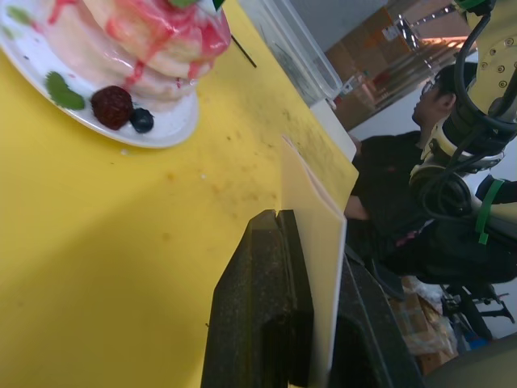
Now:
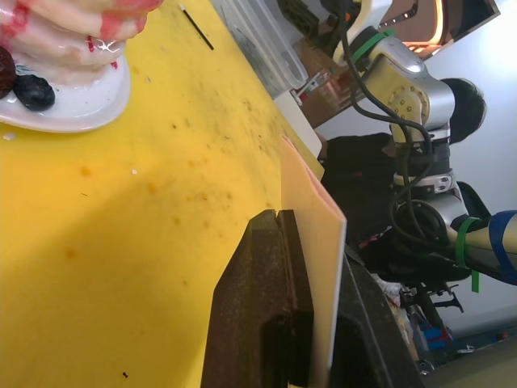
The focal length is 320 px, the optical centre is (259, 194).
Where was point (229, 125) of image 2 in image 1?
[272, 135]
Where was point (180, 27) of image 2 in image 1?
[229, 51]
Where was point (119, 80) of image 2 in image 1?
[191, 104]
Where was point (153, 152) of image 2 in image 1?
[215, 160]
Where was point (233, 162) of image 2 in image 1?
[276, 167]
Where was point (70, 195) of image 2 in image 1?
[164, 194]
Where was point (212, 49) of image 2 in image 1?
[255, 67]
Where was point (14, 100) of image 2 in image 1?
[130, 126]
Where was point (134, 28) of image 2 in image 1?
[208, 68]
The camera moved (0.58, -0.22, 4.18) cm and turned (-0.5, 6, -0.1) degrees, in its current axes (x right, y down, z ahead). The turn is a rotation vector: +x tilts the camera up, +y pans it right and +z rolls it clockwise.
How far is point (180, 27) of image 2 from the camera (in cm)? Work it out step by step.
In image 1: (229, 51)
Lens distortion: small
With the camera's turn undone = (229, 51) rotated by (0.5, -6, 0.1) degrees = (195, 45)
Disparity in y = 45 − 27 = 18 px
Pixels from centre = 45 − 194 = -149 px
Depth = (focal length × move down − pixels from centre × move ahead) ÷ disparity = (320 × (-0.22) − (-149) × 4.18) ÷ 18 = (-70.4 − (-622.82)) ÷ 18 = 552.42 ÷ 18 = 30.7 cm
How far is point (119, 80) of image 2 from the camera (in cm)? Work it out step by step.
In image 1: (191, 104)
Lens distortion: small
With the camera's turn undone = (191, 104) rotated by (0.5, -6, 0.1) degrees = (155, 98)
Disparity in x = 155 − 119 = 36 px
Pixels from centre = 155 − 259 = -104 px
Depth = (focal length × move right − pixels from centre × move ahead) ÷ disparity = (320 × 0.58 − (-104) × 4.18) ÷ 36 = (185.6 − (-434.72)) ÷ 36 = 620.32 ÷ 36 = 17.2 cm
